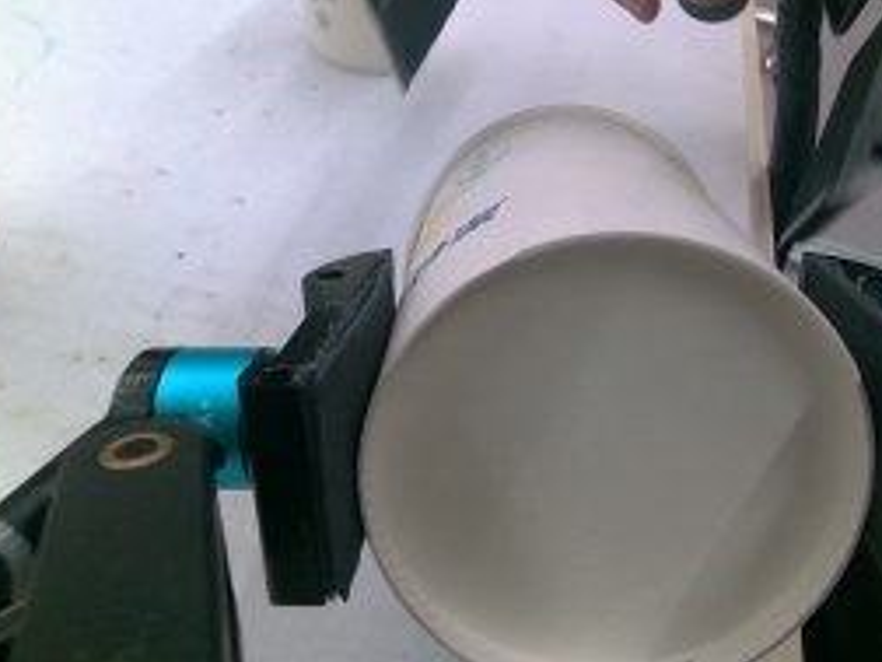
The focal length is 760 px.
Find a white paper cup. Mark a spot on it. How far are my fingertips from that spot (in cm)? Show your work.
Where the fingertips would meet: at (593, 350), depth ≈ 11.4 cm
White paper cup: at (614, 471), depth ≈ 7.3 cm
Forward = object depth − fingertip depth = 7.3 − 11.4 = -4.1 cm
Right of the fingertips ≈ -0.1 cm
Down from the fingertips ≈ 0.9 cm
Straight-line distance = √(forward² + right² + down²) = √((-4.1)² + (-0.1)² + 0.9²) = 4.2 cm
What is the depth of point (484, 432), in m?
0.072
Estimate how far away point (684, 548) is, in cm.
7.6
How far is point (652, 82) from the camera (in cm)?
38.3
